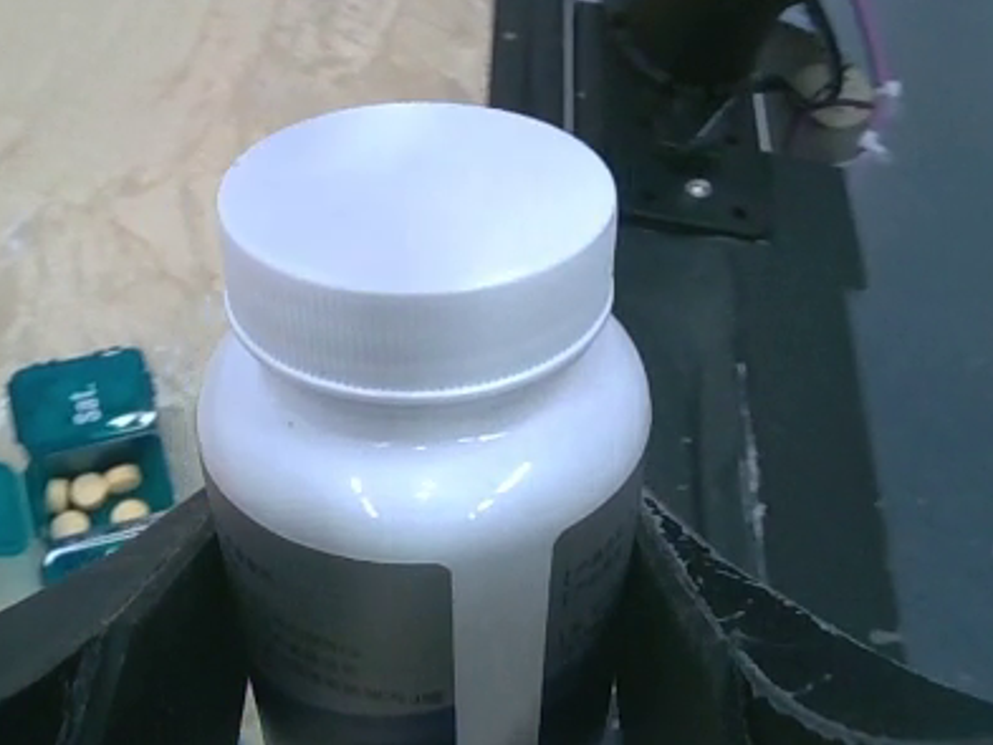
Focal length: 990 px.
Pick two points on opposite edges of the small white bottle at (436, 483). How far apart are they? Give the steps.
True span ≈ 4.4 cm
Edges: (208, 483), (637, 483)
Span in pixels = 637 − 208 = 429 px
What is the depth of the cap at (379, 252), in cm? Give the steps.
True span ≈ 3.6 cm
Edges: (223, 252), (612, 252)
Span in pixels = 612 − 223 = 389 px
Distance = focal length × true span ÷ span in pixels = 990 × 3.6 ÷ 389 = 9.2 cm
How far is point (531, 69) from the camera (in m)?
0.440
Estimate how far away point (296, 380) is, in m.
0.088
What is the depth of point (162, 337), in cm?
33.1
